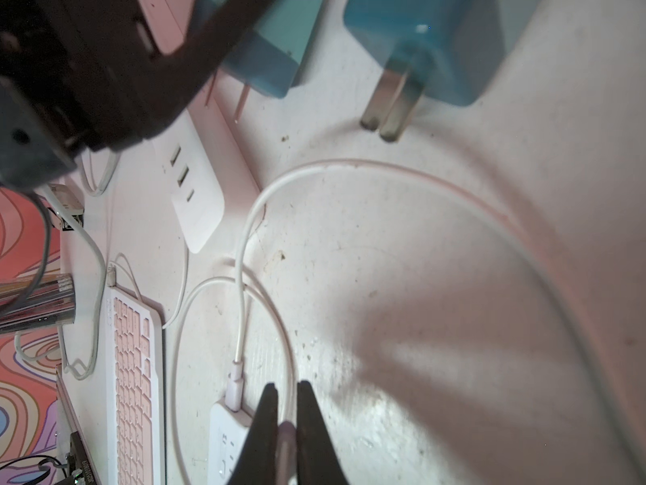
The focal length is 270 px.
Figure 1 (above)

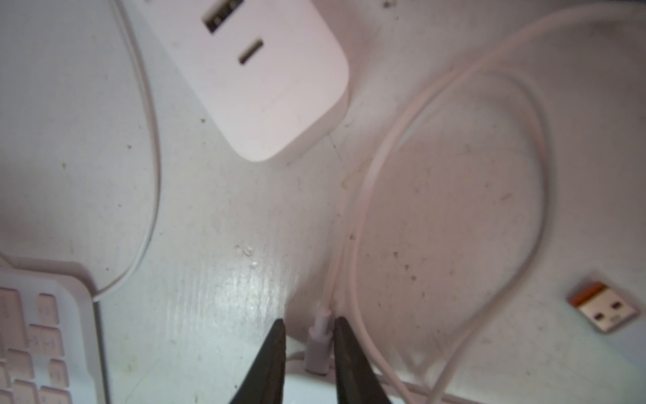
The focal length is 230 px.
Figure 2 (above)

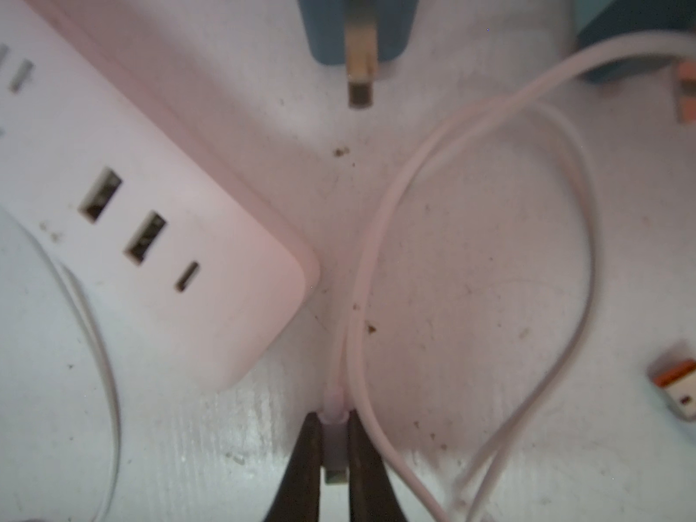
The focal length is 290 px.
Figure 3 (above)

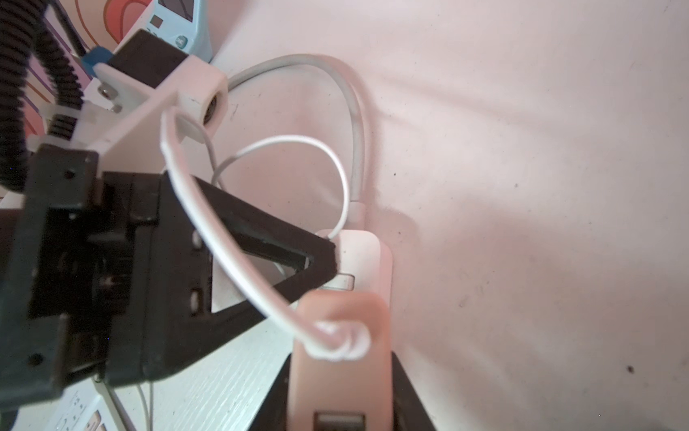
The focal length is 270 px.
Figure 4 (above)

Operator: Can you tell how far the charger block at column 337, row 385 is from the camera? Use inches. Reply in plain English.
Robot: 2.8 inches from the camera.
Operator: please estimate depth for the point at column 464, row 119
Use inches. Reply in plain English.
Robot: I'd estimate 6.4 inches.
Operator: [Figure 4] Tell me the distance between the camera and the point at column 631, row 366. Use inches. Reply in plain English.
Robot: About 4.2 inches from the camera.
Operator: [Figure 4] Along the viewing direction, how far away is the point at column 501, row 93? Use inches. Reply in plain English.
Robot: Close to 6.2 inches.
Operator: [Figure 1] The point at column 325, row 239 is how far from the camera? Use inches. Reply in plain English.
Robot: 4.5 inches, roughly.
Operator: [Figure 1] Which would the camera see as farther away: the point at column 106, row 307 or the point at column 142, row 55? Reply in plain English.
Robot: That's the point at column 106, row 307.
